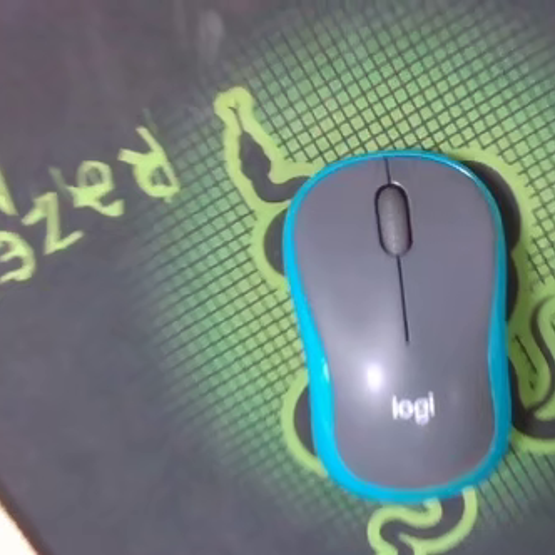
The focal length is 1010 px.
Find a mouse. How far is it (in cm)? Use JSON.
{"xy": [393, 233], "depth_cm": 26.4}
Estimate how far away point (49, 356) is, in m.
0.291
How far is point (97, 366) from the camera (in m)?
0.293
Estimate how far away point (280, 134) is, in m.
0.283
